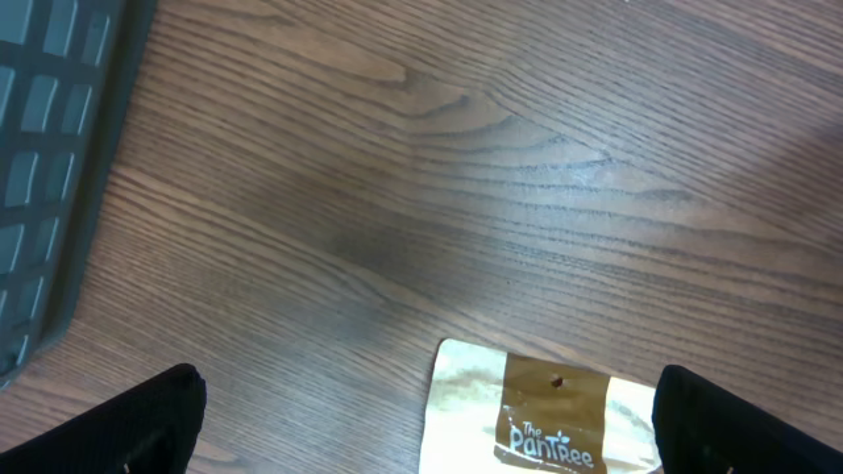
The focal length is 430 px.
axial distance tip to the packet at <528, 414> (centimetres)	13.2
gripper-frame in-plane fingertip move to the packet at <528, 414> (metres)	0.070 right, 0.156 down
